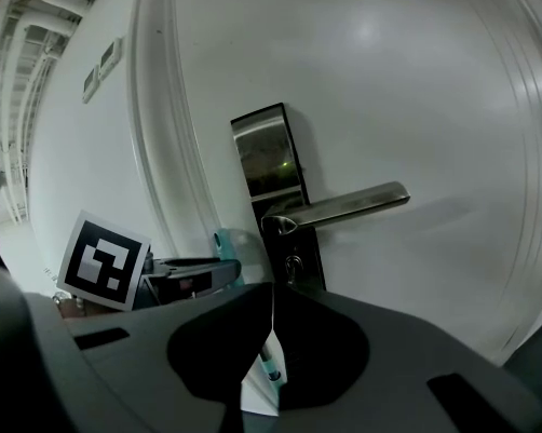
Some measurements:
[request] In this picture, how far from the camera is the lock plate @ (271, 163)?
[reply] About 7.3 inches.
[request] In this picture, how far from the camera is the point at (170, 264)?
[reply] About 7.0 inches.
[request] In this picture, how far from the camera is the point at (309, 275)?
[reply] About 8.6 inches.
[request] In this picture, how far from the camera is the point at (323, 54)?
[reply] About 5.3 inches.
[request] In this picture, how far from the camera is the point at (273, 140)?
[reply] About 7.0 inches.
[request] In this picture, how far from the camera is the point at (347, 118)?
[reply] About 6.1 inches.
